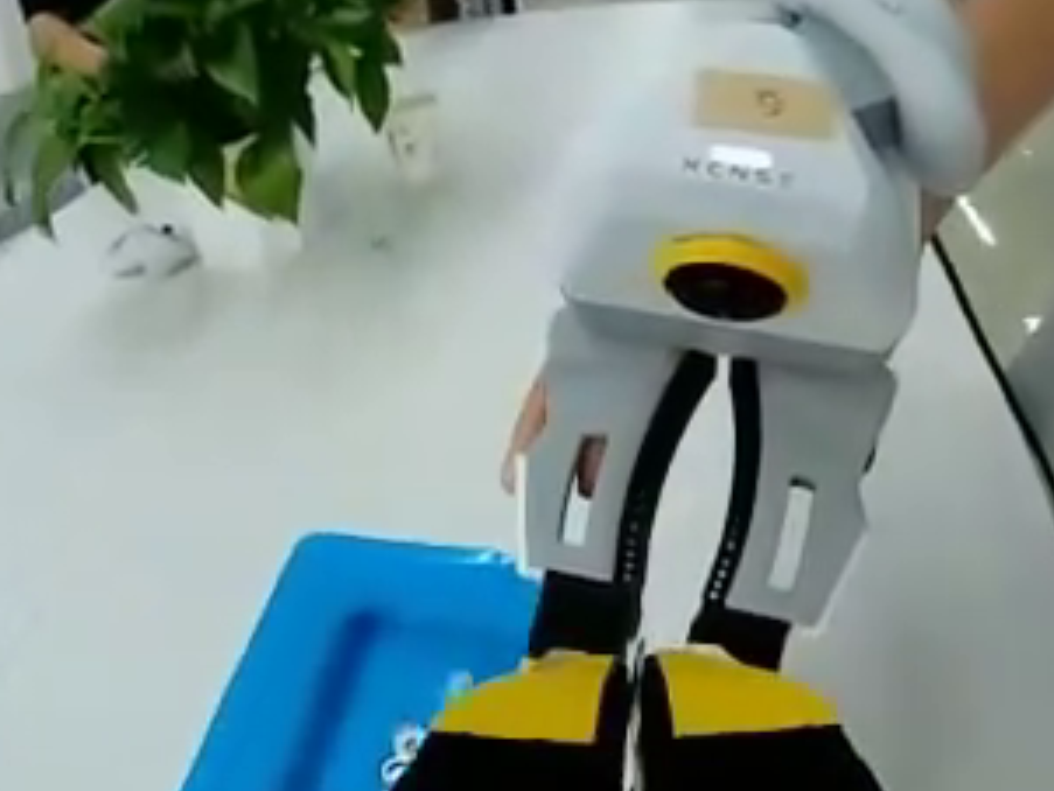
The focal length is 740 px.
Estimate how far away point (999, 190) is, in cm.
238.9
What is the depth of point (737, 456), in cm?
17.5
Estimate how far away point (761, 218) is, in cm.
11.9
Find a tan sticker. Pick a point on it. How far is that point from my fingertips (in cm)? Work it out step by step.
Where the fingertips would meet: pixel (646, 664), depth ~ 11.6 cm
Tan sticker: pixel (772, 106), depth ~ 12.4 cm
Forward = object depth - fingertip depth = 12.4 - 11.6 = 0.8 cm
Right of the fingertips ~ 2.2 cm
Down from the fingertips ~ -9.6 cm
Straight-line distance = sqrt(forward**2 + right**2 + down**2) = sqrt(0.8**2 + 2.2**2 + (-9.6)**2) = 9.9 cm
